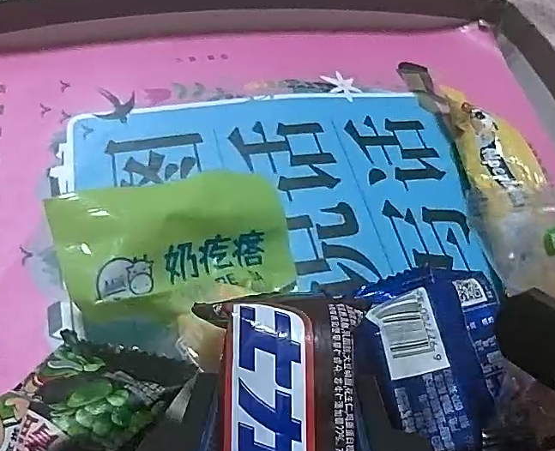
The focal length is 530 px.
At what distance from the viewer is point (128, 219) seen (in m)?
0.144

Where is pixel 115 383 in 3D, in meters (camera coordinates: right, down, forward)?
(-0.040, 0.039, 0.122)

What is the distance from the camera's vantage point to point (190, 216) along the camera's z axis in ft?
0.511

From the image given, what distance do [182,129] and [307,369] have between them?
133 millimetres

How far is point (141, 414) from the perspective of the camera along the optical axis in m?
0.120

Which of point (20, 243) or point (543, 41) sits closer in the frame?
point (20, 243)

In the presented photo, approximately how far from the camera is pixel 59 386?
121 mm

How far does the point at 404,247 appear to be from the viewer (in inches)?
7.65

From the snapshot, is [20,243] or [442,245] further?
[442,245]

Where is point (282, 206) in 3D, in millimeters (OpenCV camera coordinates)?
(2, -7, 195)

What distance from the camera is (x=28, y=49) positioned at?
0.715ft

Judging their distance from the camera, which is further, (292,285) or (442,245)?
(442,245)

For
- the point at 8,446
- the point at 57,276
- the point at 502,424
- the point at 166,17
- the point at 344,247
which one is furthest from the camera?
the point at 166,17

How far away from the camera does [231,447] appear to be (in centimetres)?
9.8

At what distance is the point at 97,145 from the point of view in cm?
19.8

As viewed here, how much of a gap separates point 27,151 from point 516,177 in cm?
19.4

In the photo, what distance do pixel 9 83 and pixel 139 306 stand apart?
0.135m

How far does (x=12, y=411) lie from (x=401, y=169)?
6.71 inches

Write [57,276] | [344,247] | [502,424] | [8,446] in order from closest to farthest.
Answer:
[8,446] → [502,424] → [57,276] → [344,247]

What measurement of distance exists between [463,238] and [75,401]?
6.08 inches

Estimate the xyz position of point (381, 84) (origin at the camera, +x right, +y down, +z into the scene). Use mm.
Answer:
(49, -68, 245)

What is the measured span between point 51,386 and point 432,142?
0.184 metres

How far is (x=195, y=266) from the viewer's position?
0.157 m
